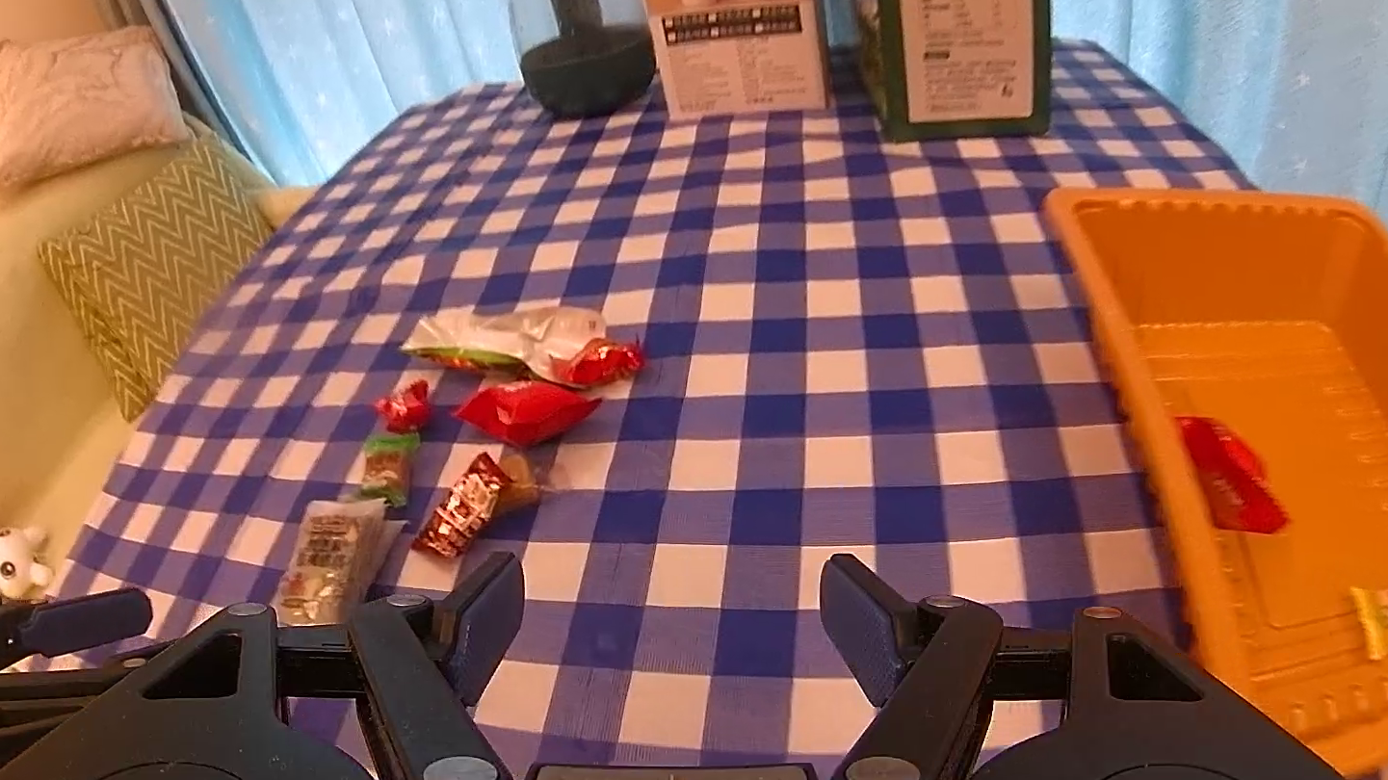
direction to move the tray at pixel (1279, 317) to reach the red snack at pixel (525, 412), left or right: left
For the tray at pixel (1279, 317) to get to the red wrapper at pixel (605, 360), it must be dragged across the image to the left.
